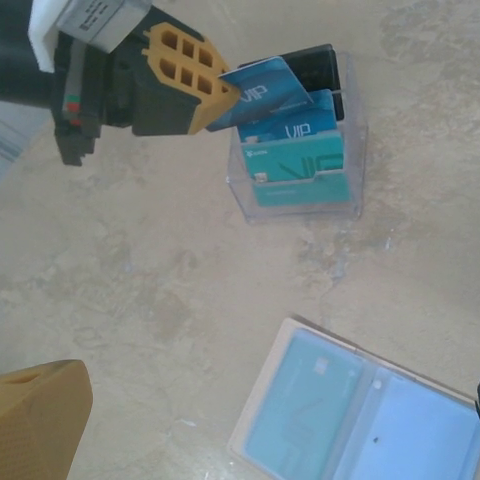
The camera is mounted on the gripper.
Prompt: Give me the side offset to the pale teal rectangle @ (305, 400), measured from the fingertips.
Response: 14 mm right.

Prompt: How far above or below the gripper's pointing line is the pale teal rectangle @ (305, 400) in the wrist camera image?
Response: 153 mm down.

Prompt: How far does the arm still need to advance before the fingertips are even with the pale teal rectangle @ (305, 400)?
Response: About 126 mm.

